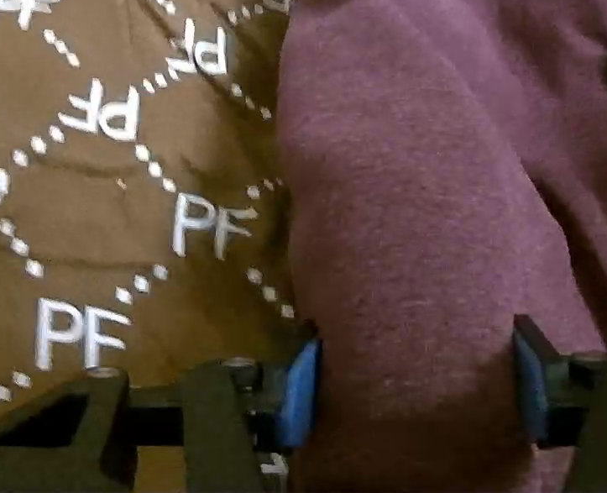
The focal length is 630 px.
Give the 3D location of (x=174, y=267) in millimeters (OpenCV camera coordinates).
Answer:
(-49, 8, 231)

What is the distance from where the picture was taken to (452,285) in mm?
136

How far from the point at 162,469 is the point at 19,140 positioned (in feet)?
0.445

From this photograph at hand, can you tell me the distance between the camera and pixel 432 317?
5.27 inches

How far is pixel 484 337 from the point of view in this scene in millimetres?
130

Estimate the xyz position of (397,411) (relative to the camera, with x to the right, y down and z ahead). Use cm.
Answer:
(1.9, 3.6, 13.1)

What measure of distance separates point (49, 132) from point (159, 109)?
52 millimetres

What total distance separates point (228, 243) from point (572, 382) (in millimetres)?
164

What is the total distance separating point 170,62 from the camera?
279 mm

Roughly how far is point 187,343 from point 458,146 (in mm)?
120

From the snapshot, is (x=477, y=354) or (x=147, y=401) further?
(x=477, y=354)

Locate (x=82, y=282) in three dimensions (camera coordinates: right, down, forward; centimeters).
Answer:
(-7.9, 1.4, 21.3)

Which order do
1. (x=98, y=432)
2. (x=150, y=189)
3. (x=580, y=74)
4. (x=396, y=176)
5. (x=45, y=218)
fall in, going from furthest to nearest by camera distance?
(x=150, y=189) > (x=45, y=218) > (x=580, y=74) > (x=396, y=176) > (x=98, y=432)

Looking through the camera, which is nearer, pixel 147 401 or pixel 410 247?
pixel 147 401

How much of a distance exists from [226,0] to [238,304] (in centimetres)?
15.9

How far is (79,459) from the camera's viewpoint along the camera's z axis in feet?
0.244

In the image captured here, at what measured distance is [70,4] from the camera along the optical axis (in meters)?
0.268

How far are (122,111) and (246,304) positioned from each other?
98 millimetres

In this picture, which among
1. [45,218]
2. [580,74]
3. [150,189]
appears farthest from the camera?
[150,189]

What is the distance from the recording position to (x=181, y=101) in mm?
271

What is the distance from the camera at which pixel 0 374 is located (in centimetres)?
18.2

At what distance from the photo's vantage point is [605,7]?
0.191 metres
